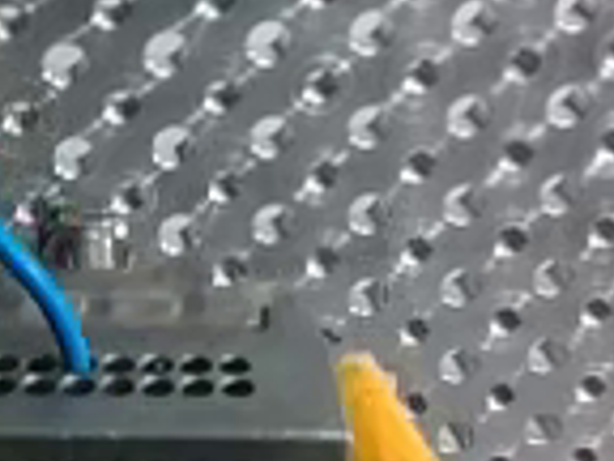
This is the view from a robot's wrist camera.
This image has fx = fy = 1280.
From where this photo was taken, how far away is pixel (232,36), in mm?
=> ~250 millimetres
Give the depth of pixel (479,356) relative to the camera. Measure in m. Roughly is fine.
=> ~0.30 metres
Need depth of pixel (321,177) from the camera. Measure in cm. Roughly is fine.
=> ~27 centimetres
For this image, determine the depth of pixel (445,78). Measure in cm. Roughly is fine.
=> ~26 centimetres
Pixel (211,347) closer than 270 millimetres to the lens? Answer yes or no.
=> yes
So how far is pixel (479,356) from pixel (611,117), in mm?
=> ~61 millimetres
